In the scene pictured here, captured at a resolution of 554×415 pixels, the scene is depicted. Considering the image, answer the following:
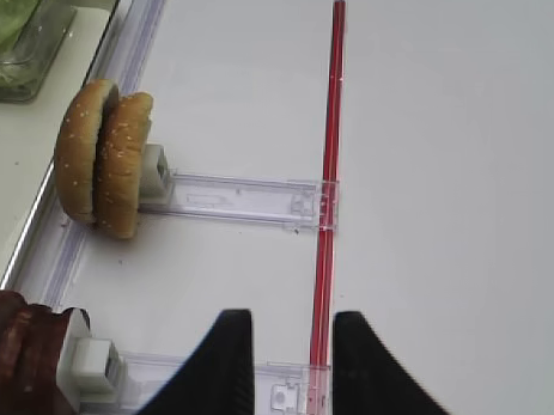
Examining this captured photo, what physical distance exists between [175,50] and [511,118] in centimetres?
27.2

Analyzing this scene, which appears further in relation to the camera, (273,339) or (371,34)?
(371,34)

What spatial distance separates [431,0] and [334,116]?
0.173 m

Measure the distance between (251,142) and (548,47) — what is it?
0.273 meters

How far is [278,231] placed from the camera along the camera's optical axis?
382 mm

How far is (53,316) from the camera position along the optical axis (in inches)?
11.57

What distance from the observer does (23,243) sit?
35.2 cm

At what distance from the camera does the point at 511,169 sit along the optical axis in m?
0.415

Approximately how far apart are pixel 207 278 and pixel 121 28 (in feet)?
0.816

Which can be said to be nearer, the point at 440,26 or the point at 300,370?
the point at 300,370

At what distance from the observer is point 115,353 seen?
30.7 cm

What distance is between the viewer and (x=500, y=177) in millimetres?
410

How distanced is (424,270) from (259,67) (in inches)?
8.40

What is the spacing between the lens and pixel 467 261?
371 millimetres

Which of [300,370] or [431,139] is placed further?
[431,139]

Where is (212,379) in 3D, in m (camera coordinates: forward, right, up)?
(0.090, -0.010, -0.026)

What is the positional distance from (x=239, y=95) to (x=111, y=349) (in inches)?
8.88

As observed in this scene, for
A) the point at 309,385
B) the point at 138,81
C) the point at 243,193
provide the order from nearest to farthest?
the point at 309,385 → the point at 243,193 → the point at 138,81

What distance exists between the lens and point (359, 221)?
386mm

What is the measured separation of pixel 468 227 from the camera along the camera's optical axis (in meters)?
0.385

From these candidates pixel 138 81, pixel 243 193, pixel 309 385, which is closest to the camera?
pixel 309 385

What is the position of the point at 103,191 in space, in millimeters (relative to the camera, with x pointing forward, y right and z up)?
(337, -99, 9)

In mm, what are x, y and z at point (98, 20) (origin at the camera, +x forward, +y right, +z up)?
(497, -150, 158)
